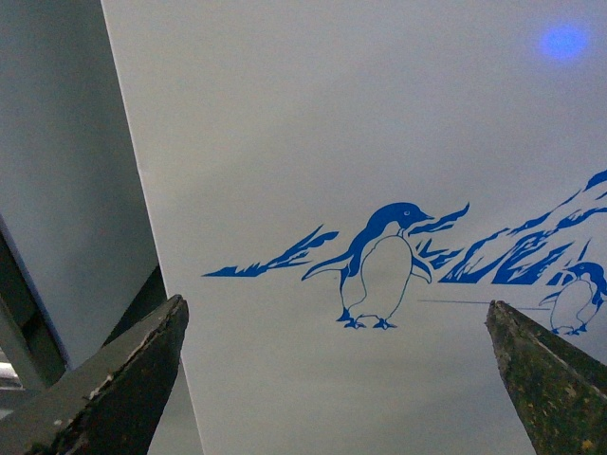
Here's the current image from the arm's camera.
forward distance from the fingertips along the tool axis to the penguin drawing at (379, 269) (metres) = 0.15
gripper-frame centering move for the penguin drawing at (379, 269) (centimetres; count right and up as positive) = (+5, -9)
